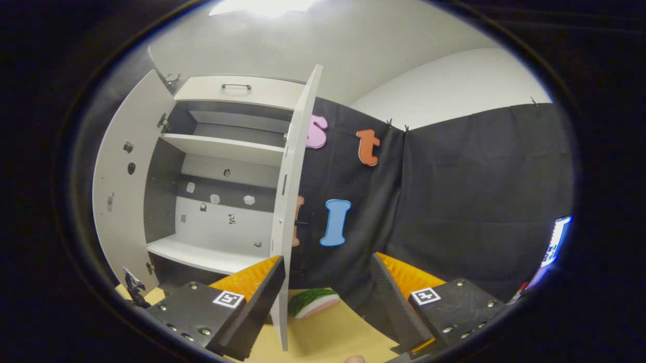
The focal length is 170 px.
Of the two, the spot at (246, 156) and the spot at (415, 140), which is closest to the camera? The spot at (246, 156)
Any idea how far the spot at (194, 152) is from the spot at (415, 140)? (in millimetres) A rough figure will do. 1302mm
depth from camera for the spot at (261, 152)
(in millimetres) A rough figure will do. 530mm
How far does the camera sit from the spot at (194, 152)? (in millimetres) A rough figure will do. 576mm
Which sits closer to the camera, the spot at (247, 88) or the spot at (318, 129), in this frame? The spot at (247, 88)
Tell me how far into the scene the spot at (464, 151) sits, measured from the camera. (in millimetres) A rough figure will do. 667mm
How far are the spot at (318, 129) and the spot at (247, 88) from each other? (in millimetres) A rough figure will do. 504mm
